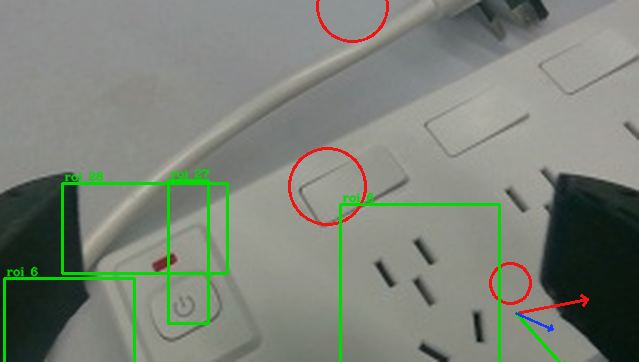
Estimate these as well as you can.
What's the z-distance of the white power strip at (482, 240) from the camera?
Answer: 15.6 cm
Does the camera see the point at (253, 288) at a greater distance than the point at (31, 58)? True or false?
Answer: false
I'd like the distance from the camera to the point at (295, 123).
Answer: 20.0 cm
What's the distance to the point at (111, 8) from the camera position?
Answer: 22.1 cm
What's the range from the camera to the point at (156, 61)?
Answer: 21.0 cm
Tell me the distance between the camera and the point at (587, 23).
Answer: 18.8 cm
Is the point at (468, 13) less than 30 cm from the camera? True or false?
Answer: true
